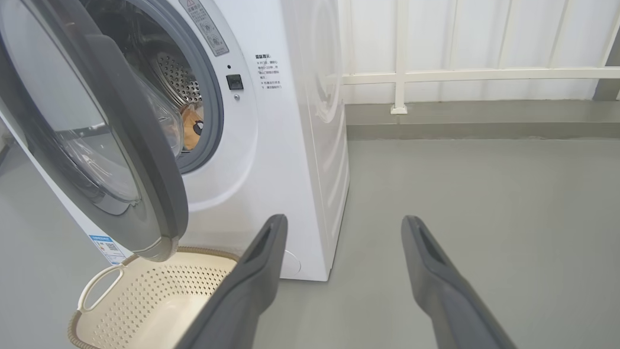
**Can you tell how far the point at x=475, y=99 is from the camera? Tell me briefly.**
1150 mm.

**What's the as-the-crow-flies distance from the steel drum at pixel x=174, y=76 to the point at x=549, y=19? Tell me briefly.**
Straight line: 1187 mm.

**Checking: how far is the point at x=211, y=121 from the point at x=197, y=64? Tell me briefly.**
roughly 86 mm

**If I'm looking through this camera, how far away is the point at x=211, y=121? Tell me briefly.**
About 467 mm.

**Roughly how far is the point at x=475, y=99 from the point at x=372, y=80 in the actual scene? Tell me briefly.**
About 458 mm.

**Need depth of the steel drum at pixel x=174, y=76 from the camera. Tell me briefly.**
About 674 mm.

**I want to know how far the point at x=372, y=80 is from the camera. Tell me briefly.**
Maybe 1087 mm.

